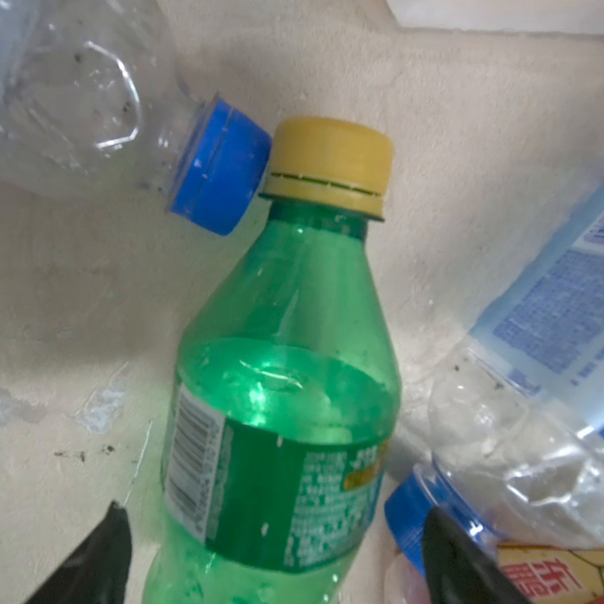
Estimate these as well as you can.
If the photo were read like a map with north at the top, which of the yellow cap at (x=330, y=157) or the green bottle at (x=287, y=392) would be further south? Answer: the green bottle
With y pointing up, when moving the mouse from the green bottle at (x=287, y=392) to the yellow cap at (x=330, y=157), is the vertical offset negative or positive? Answer: positive
